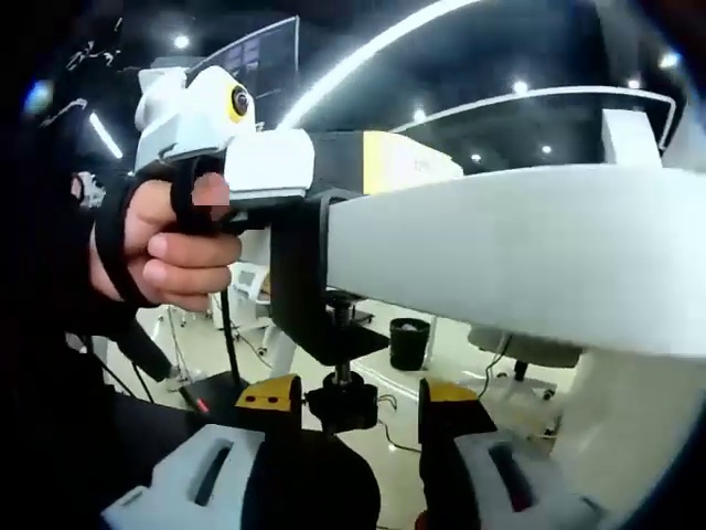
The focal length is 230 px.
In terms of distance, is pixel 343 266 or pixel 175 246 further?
pixel 175 246

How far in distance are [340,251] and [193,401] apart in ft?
3.867

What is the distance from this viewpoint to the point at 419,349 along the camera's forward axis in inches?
54.95

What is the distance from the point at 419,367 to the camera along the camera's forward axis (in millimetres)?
1418

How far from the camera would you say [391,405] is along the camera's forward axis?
1002 millimetres

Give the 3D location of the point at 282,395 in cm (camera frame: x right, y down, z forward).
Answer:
(-3.3, 5.3, 8.0)

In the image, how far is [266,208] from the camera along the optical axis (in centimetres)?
8.9

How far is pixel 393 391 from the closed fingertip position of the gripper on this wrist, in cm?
119.8

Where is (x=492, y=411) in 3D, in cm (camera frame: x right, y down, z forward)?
(59.2, 66.7, 79.0)

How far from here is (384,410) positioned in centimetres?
96.8

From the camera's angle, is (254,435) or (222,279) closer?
(254,435)

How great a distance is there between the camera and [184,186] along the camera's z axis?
0.255 feet

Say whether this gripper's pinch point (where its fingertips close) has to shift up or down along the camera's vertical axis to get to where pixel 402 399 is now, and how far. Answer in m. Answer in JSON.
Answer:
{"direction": "down", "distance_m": 0.639}

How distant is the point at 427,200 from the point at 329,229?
34 millimetres

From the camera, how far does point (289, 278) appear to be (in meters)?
0.090

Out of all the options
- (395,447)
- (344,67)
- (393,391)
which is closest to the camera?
(395,447)

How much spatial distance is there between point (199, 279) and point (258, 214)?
0.060 metres

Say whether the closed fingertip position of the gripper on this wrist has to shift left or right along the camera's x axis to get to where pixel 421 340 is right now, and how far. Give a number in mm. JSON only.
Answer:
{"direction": "right", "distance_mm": 360}

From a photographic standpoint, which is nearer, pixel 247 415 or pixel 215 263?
pixel 247 415

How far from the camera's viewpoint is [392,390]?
1.149m

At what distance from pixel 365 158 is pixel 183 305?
13.7cm

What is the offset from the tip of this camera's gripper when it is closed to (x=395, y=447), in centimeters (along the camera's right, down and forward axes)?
(11.5, 65.9, 57.4)

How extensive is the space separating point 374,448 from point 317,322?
930mm

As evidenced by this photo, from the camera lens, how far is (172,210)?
0.275 ft

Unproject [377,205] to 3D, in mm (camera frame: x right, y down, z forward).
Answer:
(4, -15, 55)

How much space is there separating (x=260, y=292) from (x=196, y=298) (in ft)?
5.048

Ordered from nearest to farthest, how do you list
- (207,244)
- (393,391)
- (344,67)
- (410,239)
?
1. (410,239)
2. (207,244)
3. (393,391)
4. (344,67)
